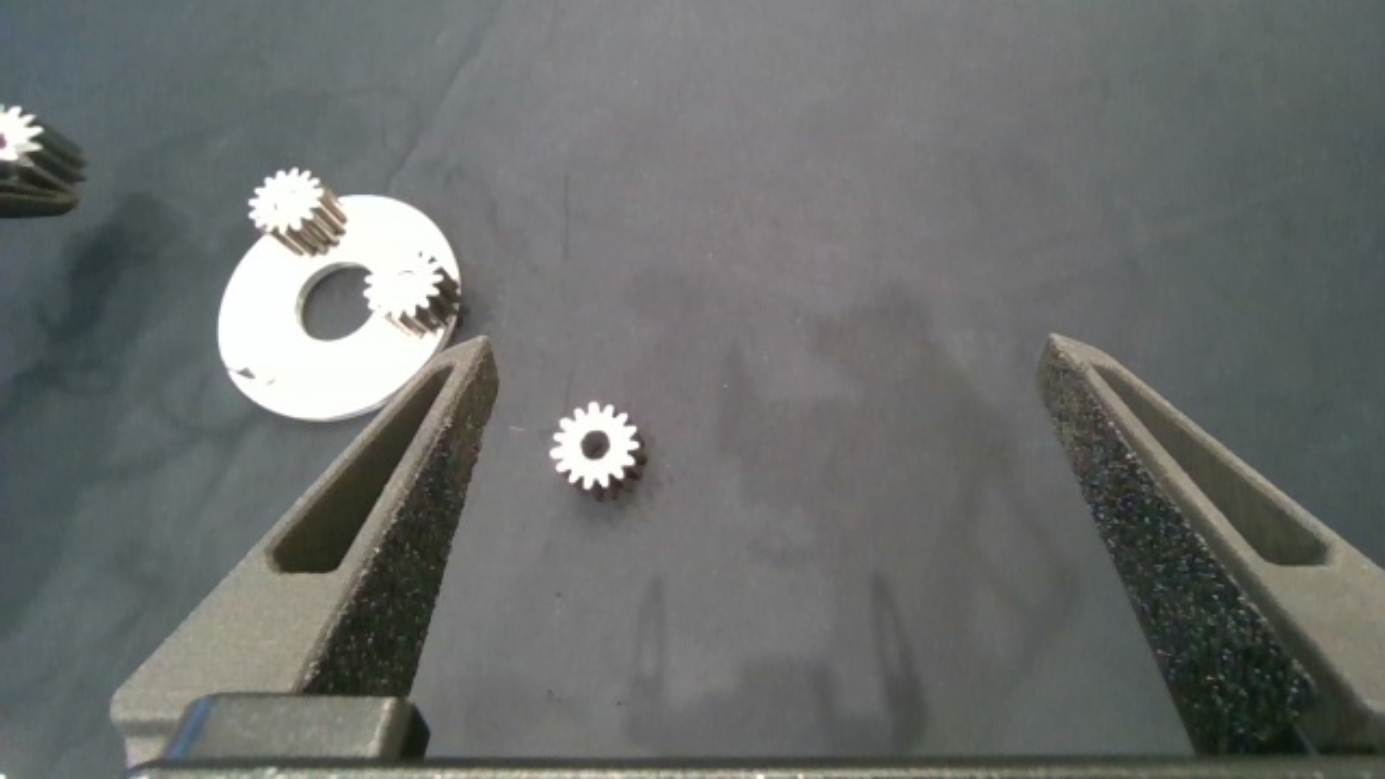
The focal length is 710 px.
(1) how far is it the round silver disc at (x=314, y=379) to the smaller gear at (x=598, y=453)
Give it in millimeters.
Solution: 166 millimeters
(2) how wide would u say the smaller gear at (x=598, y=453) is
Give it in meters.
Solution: 0.038 meters
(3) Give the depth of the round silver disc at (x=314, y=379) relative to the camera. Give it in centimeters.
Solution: 38.1 centimeters
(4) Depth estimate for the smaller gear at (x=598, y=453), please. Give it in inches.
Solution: 13.8 inches
